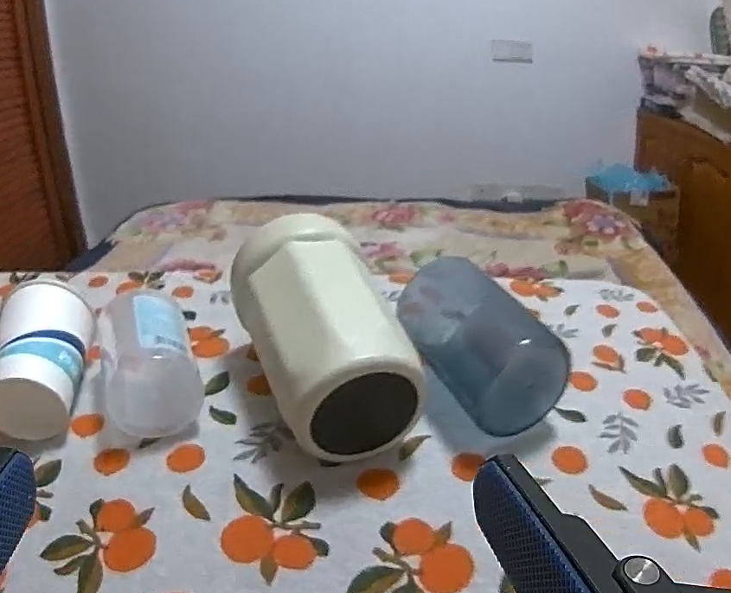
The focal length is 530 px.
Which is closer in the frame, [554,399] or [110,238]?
[554,399]

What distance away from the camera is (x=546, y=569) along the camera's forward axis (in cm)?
8.1

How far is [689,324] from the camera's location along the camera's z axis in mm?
881

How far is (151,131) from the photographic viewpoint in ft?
6.973

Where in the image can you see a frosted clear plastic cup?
(149, 364)

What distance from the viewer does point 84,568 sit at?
0.190 meters

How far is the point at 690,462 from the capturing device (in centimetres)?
25.5

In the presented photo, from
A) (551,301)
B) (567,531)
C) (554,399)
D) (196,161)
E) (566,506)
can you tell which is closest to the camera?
(567,531)

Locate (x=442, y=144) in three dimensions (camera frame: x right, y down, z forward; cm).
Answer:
(33.9, -63.0, 216.9)

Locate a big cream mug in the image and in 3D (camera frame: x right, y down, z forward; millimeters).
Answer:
[326,347], at (-17, 23, 240)

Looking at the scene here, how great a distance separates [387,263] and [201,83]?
1418mm

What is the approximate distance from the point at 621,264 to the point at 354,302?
3.381ft

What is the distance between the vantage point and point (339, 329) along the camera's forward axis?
247 mm

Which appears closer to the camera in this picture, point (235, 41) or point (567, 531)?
point (567, 531)

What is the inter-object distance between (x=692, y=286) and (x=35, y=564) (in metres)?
2.000

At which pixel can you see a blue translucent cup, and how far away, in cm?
(482, 355), 27.0 cm

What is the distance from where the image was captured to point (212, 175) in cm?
222.4

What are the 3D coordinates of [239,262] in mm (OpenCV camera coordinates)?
(-76, -21, 317)

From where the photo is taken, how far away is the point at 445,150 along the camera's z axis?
218.0 centimetres

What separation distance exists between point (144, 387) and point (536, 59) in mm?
2189
